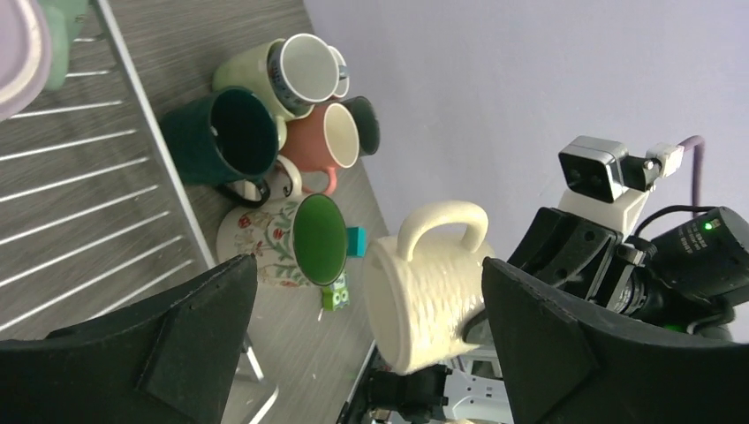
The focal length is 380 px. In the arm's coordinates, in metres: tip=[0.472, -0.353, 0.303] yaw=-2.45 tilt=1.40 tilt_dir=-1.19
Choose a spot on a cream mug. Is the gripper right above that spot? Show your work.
Cream mug: at (422, 265)
Spot straight below the gripper: (32, 299)
Offset right in the picture ≈ 0.110 m
Offset up in the picture ≈ 0.020 m
Picture right, in the arm's axes = (cos(yaw), sin(yaw)) = (cos(-2.45), sin(-2.45)) = (-0.770, -0.638)
Picture up, in the arm's axes = (-sin(yaw), cos(yaw)) = (0.638, -0.770)
Move = offset right × picture right + offset up × picture up = 0.110 × (-0.770, -0.638) + 0.020 × (0.638, -0.770) = (-0.072, -0.086) m
New position = tip + move = (0.472, -0.353) + (-0.072, -0.086) = (0.400, -0.439) m
Length of the move = √((-0.072)² + (-0.086)²) = 0.112 m
Lined up (within 0.02 m)? 0.112 ≥ 0.02, so no
